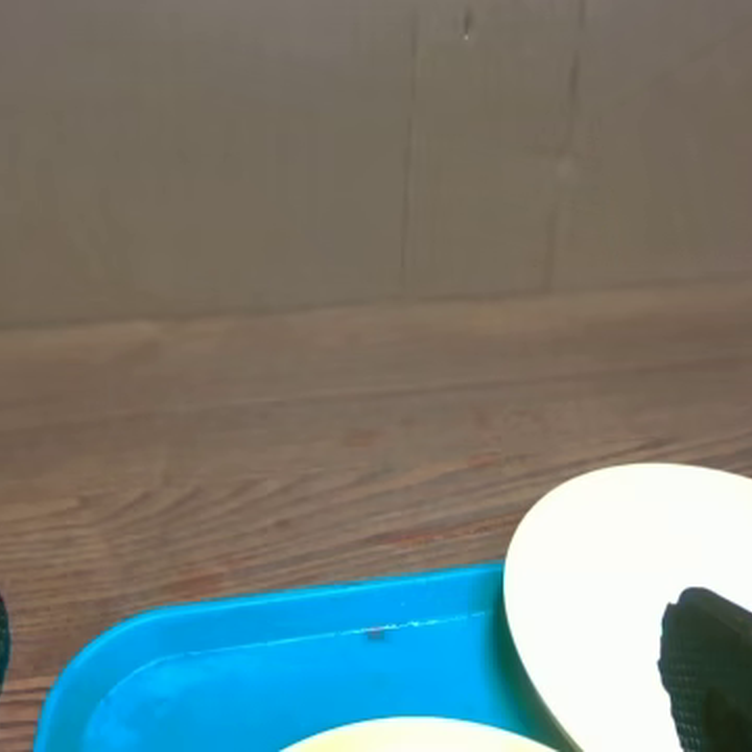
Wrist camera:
### Mirror this picture across its vertical midline: is the tray near x=247, y=671 now right or left of centre?
Right.

### In a left-right mirrored copy of this photo, which side shows the pale yellow-green plate near x=642, y=531, left or right?
Left.

